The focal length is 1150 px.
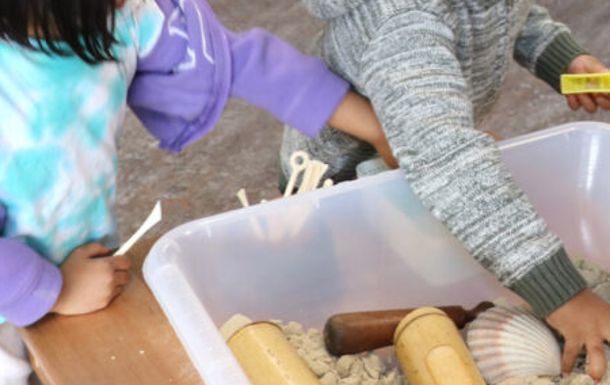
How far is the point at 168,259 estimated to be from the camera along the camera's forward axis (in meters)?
0.85

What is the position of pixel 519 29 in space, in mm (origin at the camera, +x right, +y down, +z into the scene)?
(218, -166, 1148)

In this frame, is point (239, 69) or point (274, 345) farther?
point (239, 69)

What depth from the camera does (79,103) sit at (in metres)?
0.88

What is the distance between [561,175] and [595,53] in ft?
4.67

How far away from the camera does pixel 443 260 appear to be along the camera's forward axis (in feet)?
3.28

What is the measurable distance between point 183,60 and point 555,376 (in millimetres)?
392

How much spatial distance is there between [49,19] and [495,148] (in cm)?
35

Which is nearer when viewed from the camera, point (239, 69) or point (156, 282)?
point (156, 282)

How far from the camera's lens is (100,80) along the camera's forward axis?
2.91ft

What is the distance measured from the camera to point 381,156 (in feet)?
3.61

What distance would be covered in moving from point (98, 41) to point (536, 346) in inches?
15.7

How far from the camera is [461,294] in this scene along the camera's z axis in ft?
3.34

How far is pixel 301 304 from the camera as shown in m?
0.96

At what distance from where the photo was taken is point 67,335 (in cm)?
85

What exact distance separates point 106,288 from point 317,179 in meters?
0.21

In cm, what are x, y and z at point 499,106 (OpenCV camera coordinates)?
(37, -16, 217)

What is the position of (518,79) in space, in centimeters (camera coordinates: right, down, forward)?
(43, -23, 227)

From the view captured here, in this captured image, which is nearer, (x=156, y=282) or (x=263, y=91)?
(x=156, y=282)

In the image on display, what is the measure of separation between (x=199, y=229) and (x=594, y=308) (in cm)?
31

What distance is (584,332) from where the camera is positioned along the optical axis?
0.87m
